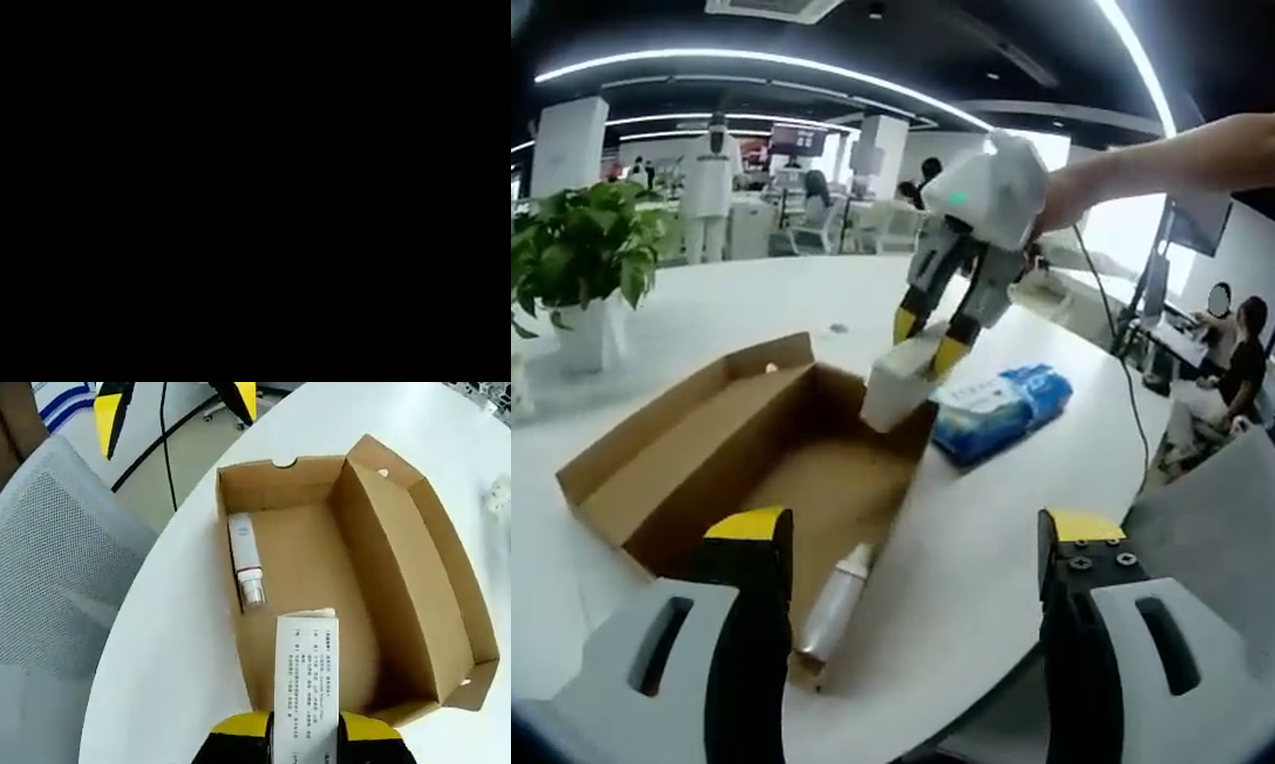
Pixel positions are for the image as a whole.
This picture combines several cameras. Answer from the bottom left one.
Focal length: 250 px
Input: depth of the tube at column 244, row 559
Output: The distance between the lens and the tube at column 244, row 559 is 272 millimeters.
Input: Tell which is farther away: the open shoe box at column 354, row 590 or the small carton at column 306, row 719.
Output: Looking at the open shoe box at column 354, row 590 and the small carton at column 306, row 719, the one further back is the open shoe box.
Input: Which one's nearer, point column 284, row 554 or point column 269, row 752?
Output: Between point column 284, row 554 and point column 269, row 752, the one more in the foreground is point column 269, row 752.
